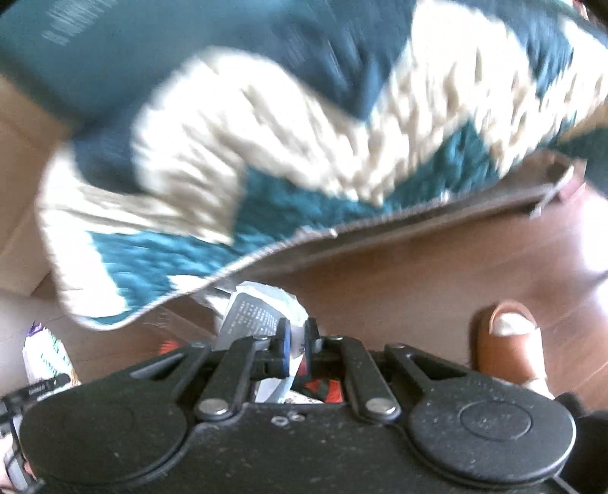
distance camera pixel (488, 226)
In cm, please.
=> About 42.1 cm
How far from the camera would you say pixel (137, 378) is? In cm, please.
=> About 6.6 cm
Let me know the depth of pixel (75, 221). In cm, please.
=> About 16.2 cm
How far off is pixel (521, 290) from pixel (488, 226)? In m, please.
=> About 0.130 m
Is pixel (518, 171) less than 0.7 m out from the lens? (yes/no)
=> Yes
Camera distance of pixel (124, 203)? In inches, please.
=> About 6.4 in
